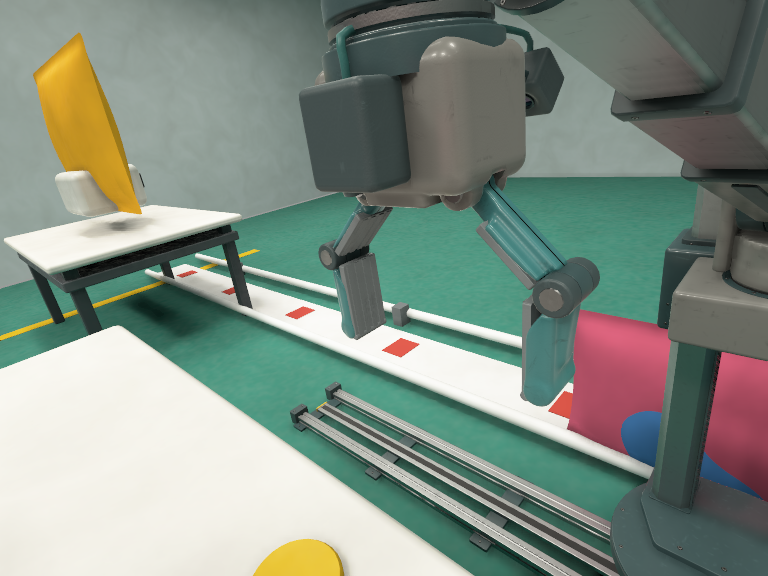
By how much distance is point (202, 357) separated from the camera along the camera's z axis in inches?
102.62

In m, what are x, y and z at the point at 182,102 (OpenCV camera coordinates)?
(-2.702, -2.488, 5.836)

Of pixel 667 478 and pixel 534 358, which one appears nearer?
pixel 534 358

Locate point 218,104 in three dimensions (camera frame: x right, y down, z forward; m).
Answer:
(-2.351, -2.607, 6.183)

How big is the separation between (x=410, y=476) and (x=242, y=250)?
12.860ft

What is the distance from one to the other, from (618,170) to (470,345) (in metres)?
4.84

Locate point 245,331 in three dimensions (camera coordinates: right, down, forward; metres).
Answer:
(-0.913, 0.287, 2.869)

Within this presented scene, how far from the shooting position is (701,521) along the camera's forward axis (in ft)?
3.23

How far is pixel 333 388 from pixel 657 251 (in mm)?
2659

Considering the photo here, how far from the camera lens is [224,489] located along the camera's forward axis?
22.17 inches

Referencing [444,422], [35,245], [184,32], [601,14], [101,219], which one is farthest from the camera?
[184,32]

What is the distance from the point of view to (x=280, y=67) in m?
6.78

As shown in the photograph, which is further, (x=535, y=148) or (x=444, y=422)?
(x=535, y=148)

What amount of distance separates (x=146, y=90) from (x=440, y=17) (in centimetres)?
661.7

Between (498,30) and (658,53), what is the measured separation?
156mm

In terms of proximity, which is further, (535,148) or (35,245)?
(535,148)

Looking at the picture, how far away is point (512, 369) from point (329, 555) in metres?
1.75

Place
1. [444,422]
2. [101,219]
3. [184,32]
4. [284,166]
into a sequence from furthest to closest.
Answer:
1. [284,166]
2. [184,32]
3. [101,219]
4. [444,422]

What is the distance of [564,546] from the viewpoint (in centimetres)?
121.1

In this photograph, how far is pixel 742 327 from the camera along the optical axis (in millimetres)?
627

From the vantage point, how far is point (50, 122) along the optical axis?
9.375ft

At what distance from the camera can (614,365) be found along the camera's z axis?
1.30 m

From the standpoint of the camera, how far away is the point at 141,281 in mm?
4266
